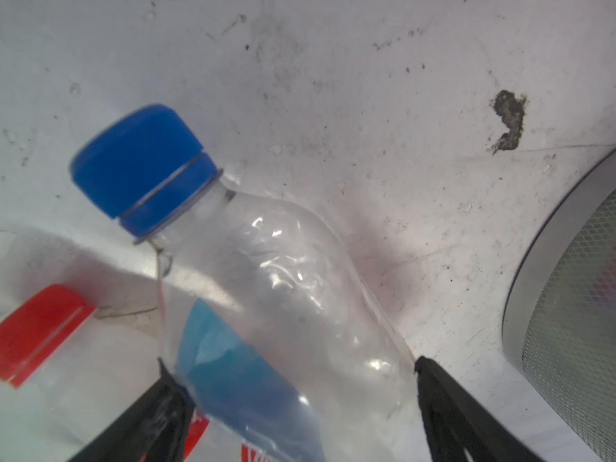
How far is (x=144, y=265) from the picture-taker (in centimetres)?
11.1

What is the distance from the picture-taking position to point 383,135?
0.383 feet

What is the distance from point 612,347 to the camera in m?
0.136

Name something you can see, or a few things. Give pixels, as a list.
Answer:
- clear blue-capped bottle (274,279)

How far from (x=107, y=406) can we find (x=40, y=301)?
0.041 metres

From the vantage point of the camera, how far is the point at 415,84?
112mm

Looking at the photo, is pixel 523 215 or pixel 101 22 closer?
pixel 101 22

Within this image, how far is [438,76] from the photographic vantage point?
0.371 ft

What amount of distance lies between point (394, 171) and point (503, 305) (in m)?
0.141

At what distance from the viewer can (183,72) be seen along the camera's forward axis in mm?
90

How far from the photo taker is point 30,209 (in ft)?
0.309

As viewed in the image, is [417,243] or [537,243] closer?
[417,243]

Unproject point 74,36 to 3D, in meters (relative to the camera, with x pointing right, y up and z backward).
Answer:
(-0.072, 0.057, -0.080)

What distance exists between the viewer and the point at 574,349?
5.90 inches

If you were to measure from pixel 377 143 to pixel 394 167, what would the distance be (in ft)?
0.049

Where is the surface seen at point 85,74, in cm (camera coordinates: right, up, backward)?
(-7.2, 4.8, -8.4)

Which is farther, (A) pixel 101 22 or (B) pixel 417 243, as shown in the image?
(B) pixel 417 243
